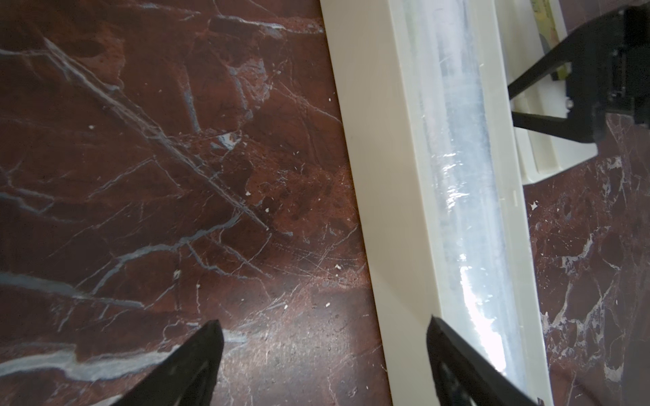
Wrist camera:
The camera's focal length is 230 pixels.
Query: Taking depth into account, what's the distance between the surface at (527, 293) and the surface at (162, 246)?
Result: Around 24.2 cm
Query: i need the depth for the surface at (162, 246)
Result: Around 12.8 cm
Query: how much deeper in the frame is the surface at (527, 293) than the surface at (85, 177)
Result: Around 4.7 cm
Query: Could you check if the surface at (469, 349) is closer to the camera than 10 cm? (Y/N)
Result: Y
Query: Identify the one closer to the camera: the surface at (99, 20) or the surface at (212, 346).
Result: The surface at (212, 346)
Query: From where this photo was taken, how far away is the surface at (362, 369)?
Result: Around 17.3 cm
